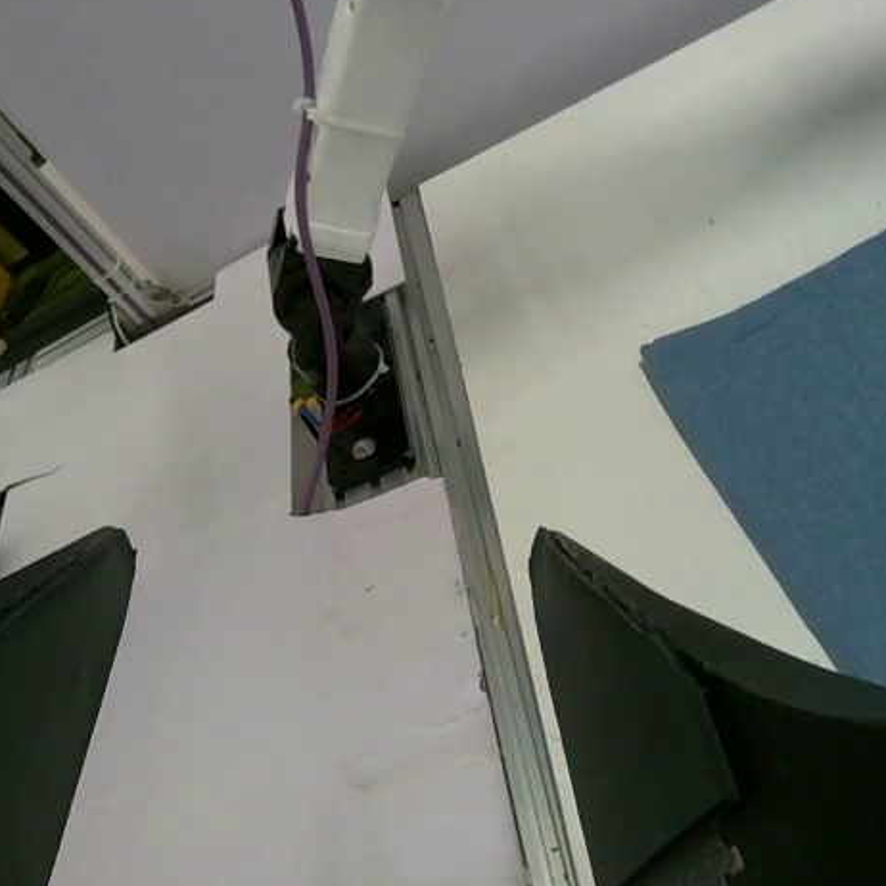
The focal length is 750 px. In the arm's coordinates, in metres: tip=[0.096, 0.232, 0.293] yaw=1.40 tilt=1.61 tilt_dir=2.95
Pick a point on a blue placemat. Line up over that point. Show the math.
Blue placemat: at (819, 403)
Going straight down, the gripper lands at: (638, 863)
Error right in the picture ≈ 0.153 m
Error up in the picture ≈ 0.215 m
Picture right, in the arm's axes = (cos(yaw), sin(yaw)) = (cos(1.40), sin(1.40)) = (0.170, 0.985)
Picture up, in the arm's axes = (-sin(yaw), cos(yaw)) = (-0.985, 0.170)
Move = error right * picture right + error up * picture up = 0.153 * (0.170, 0.985) + 0.215 * (-0.985, 0.170) = (-0.186, 0.187) m
Goal = tip + move = (0.096, 0.232) + (-0.186, 0.187) = (-0.090, 0.419) m
Length of the move = sqrt((-0.186)^2 + 0.187^2) = 0.264 m
Already lined up (within 0.02 m)? 0.264 >= 0.02, so no
